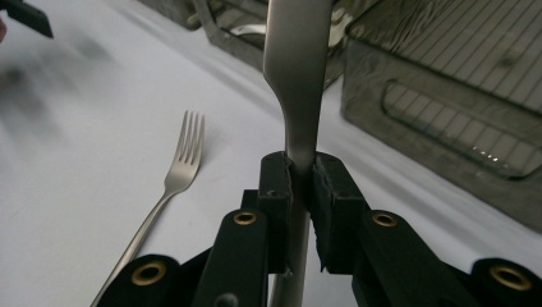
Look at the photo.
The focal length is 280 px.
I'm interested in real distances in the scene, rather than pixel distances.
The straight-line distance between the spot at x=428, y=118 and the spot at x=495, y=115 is 83 mm.
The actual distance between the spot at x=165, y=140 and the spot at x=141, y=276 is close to 198 mm.
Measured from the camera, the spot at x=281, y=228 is 71 mm away.
